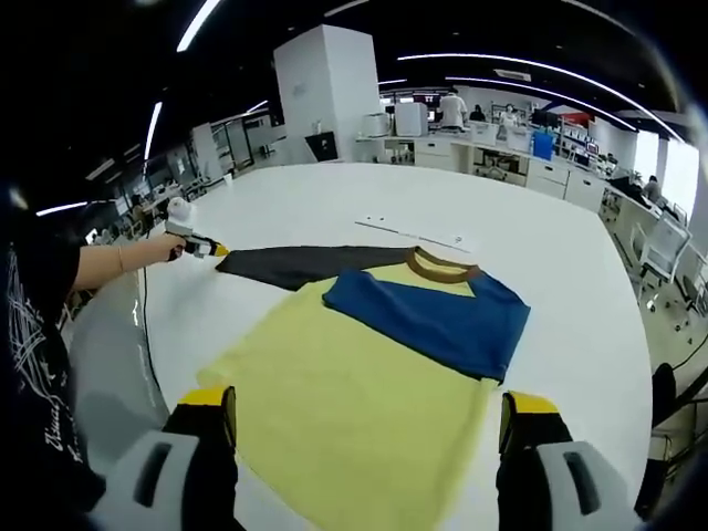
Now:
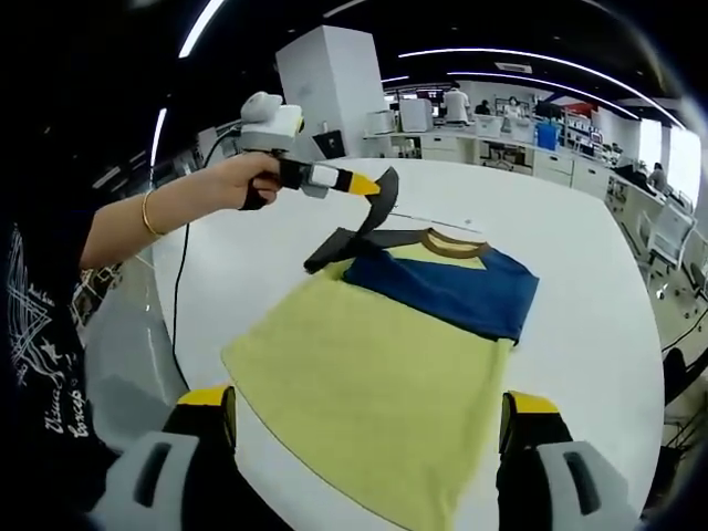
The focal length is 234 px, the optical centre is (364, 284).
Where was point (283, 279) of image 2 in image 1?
[261, 299]
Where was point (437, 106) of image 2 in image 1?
[433, 111]
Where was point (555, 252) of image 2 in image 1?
[549, 276]
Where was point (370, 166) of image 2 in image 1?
[359, 172]
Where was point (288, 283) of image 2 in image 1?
[265, 304]
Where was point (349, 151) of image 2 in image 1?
[341, 153]
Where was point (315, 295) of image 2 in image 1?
[293, 320]
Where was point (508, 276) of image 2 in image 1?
[497, 304]
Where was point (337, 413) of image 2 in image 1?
[311, 450]
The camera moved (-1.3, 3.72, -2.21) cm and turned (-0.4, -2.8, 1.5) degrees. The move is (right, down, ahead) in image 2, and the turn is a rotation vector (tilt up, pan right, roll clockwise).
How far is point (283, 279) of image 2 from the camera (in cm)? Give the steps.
Same point in image 1: (261, 299)
Lens distortion: too large to triangulate
Depth: about 42.9 cm
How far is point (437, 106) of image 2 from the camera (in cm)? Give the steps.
Same point in image 1: (433, 111)
Lens distortion: too large to triangulate
Depth: about 372.0 cm
